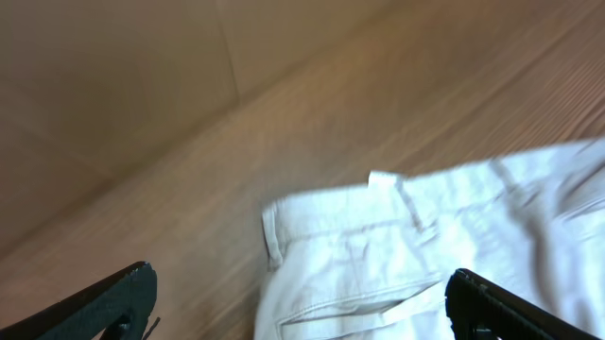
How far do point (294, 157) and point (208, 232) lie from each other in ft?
0.360

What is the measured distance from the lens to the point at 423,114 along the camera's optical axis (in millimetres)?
339

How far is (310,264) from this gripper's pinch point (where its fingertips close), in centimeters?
17.9

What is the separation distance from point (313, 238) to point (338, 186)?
0.059 meters

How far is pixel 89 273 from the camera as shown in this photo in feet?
0.858

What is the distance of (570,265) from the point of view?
284 mm

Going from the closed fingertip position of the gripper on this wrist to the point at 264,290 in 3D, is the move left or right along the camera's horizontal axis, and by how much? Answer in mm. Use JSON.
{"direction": "left", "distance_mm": 33}

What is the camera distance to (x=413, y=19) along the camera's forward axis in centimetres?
39.3

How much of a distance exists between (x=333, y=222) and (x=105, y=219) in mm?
209

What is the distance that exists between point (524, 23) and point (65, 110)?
51.4 cm

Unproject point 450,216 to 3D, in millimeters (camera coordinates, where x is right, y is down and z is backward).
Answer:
(142, 44, -296)

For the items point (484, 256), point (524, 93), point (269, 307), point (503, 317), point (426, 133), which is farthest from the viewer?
point (524, 93)

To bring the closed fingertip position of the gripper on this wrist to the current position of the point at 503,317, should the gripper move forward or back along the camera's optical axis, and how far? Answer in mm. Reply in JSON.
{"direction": "back", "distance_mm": 25}

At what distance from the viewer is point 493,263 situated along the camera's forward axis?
281 millimetres

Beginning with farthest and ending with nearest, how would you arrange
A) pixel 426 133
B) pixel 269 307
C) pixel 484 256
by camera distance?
1. pixel 426 133
2. pixel 484 256
3. pixel 269 307

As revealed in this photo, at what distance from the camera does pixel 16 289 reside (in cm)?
25.4

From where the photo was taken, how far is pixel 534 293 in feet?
0.896

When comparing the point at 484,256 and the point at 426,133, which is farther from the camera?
the point at 426,133

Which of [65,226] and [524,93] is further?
[524,93]

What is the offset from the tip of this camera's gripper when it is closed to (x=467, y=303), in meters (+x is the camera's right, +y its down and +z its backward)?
(0.046, 0.003, 0.011)

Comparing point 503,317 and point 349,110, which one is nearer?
point 503,317

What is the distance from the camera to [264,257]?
0.274 m

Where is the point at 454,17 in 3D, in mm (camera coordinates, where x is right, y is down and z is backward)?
(197, -202, -399)

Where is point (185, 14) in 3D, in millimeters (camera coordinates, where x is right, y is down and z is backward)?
(-78, -103, -200)

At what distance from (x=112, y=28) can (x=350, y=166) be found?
22.2 centimetres

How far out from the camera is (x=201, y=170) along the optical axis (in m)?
0.302

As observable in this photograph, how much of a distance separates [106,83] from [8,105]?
0.164 ft
